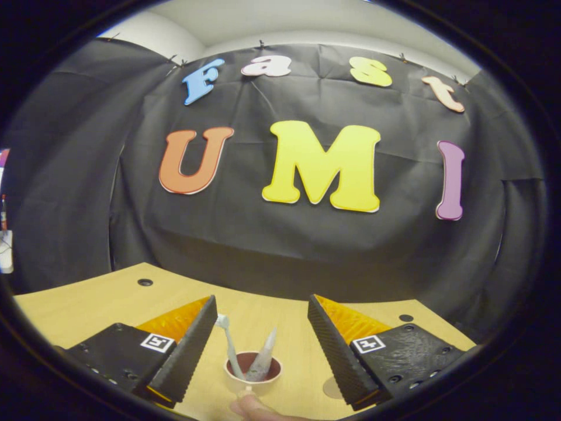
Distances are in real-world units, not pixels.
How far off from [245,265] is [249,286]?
3.38 inches

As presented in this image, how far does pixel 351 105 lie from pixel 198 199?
0.69 m

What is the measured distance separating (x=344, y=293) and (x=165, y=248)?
0.67 metres

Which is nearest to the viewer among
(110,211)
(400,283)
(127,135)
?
(400,283)

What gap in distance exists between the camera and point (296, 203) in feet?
1.84

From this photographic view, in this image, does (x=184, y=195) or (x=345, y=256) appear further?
(x=184, y=195)

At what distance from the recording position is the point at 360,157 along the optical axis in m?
0.53

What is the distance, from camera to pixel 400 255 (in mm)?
488

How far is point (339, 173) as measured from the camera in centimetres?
54.6

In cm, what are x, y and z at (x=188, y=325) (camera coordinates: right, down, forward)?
(-5.4, 7.9, 8.1)

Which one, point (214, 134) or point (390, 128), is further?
point (214, 134)

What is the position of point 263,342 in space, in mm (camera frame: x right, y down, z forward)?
(-30, 331, 314)

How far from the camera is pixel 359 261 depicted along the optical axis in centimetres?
51.0

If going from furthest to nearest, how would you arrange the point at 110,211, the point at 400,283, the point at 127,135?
the point at 127,135 > the point at 110,211 > the point at 400,283

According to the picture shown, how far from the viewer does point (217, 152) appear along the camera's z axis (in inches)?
24.82

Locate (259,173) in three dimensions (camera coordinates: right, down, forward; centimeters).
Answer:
(-6.8, -13.5, 59.5)

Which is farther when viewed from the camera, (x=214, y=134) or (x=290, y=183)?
(x=214, y=134)

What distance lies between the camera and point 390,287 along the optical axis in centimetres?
49.7

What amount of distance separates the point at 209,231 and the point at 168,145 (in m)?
0.49

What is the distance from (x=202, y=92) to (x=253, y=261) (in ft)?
3.03

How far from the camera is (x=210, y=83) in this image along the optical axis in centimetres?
69.6

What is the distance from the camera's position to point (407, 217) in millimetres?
482

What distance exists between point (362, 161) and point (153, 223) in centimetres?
79.7
